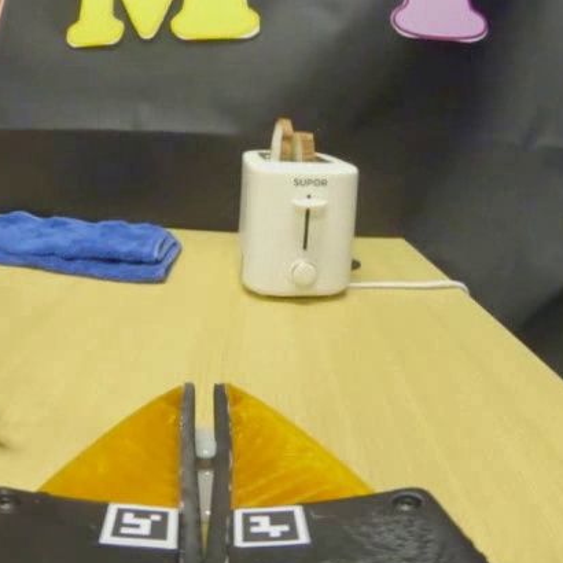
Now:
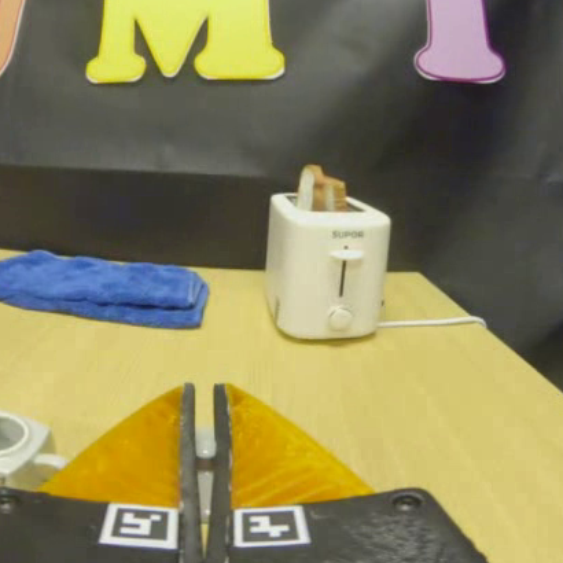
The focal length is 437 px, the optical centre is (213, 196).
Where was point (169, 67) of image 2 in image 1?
[146, 30]
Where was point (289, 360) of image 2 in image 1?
[252, 317]
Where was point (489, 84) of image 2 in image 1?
[471, 44]
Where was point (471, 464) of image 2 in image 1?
[431, 431]
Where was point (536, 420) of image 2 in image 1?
[512, 389]
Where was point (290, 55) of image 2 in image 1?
[265, 15]
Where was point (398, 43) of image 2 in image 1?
[375, 2]
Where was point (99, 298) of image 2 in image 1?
[66, 253]
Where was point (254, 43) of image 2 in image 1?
[230, 4]
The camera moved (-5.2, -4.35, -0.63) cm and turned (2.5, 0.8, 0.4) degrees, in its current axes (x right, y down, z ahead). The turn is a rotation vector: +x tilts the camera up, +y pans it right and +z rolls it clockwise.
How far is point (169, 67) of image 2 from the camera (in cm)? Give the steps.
Same point in image 1: (146, 30)
Lens distortion: too large to triangulate
Estimated depth ≈ 71.9 cm
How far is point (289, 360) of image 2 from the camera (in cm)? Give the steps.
Same point in image 1: (252, 317)
Lens distortion: too large to triangulate
Estimated depth ≈ 44.1 cm
